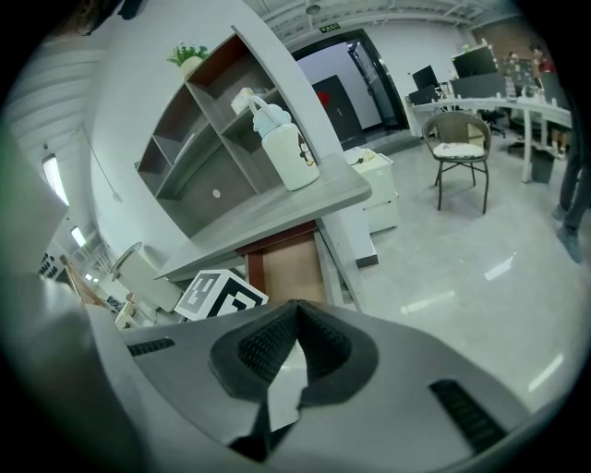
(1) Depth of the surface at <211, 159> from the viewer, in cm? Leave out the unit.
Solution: 55.1
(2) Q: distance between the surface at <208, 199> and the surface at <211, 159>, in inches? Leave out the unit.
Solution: 9.0
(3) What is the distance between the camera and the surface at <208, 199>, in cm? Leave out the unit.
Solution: 69.2
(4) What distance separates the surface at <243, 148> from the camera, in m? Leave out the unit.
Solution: 0.486
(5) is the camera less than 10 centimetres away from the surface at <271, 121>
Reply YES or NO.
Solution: NO
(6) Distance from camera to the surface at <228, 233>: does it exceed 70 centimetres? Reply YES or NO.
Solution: NO
